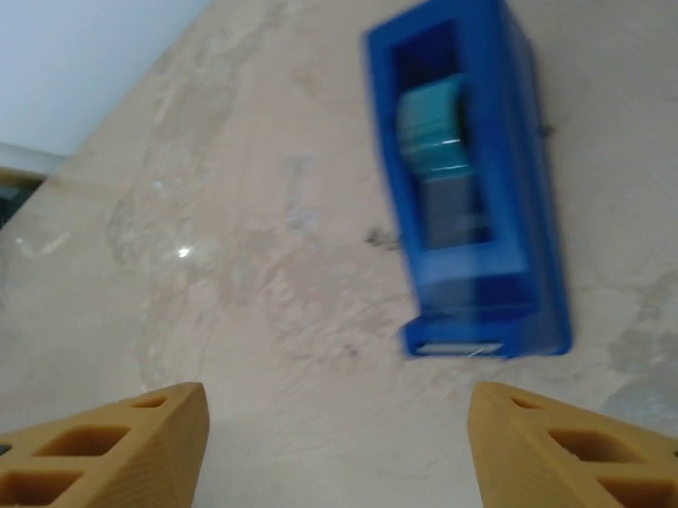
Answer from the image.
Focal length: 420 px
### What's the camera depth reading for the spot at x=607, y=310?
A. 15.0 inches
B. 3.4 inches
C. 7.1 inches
C

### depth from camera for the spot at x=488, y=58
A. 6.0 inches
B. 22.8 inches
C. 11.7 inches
A

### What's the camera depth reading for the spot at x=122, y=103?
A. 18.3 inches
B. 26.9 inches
A

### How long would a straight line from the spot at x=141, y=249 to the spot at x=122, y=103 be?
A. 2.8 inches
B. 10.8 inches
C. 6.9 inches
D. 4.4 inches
C

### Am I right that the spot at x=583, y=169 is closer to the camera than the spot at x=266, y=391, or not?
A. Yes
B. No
A

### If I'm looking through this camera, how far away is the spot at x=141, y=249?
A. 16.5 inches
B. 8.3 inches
A

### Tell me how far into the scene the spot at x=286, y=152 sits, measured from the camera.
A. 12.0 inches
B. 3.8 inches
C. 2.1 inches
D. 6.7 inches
A

